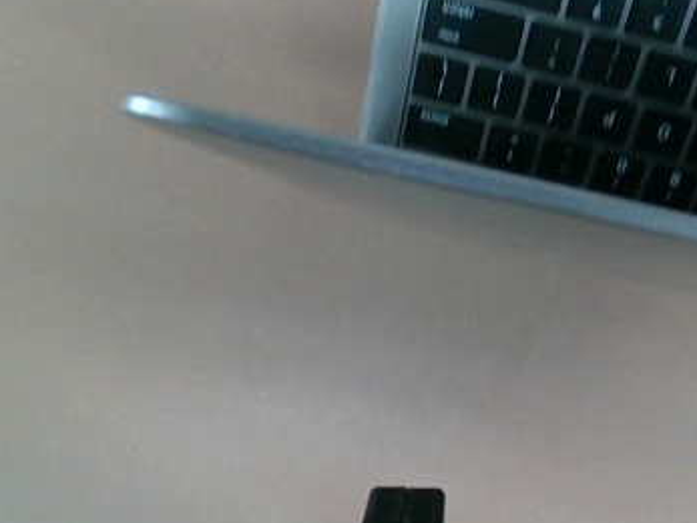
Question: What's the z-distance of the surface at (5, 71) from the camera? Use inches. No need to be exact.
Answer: 12 in

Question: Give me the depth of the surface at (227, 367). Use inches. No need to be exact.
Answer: 14 in

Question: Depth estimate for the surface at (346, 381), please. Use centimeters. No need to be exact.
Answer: 34 cm

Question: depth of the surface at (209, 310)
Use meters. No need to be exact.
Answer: 0.34 m

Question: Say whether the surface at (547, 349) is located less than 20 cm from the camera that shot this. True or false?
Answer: false

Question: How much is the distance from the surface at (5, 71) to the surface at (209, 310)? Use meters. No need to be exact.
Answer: 0.12 m

